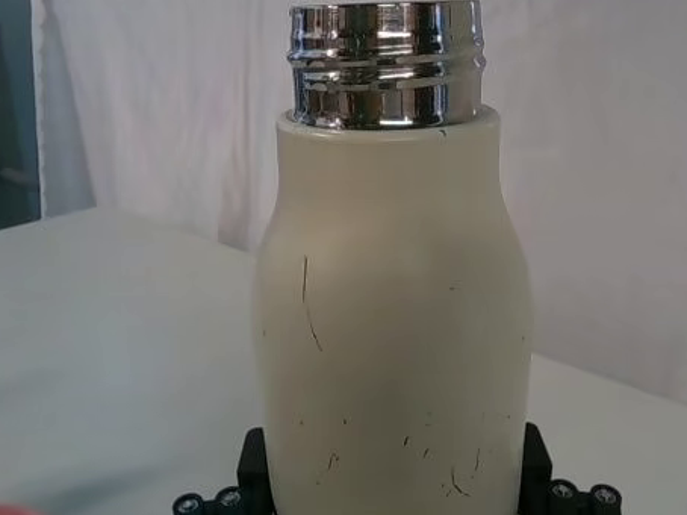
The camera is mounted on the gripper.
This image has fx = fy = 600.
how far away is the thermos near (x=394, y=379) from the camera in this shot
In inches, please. 4.8in
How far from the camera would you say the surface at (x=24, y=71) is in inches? 42.6in
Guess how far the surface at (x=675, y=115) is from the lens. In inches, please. 16.8in
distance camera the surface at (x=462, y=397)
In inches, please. 5.0in
